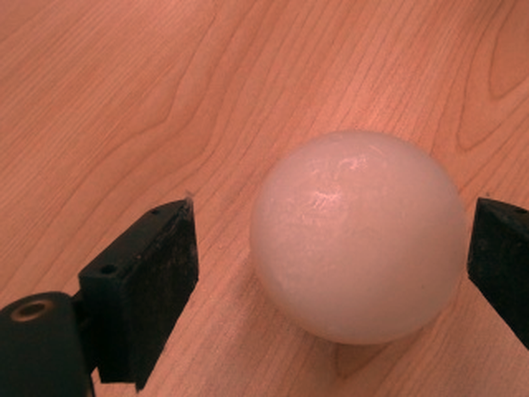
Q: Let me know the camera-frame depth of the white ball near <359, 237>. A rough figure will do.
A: approx. 98mm
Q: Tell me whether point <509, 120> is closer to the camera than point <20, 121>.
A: yes
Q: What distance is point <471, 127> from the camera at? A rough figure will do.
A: approx. 138mm
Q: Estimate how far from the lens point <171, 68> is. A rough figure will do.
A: approx. 172mm
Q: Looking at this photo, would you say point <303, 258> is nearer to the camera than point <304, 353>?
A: yes
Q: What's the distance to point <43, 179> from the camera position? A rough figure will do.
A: approx. 166mm
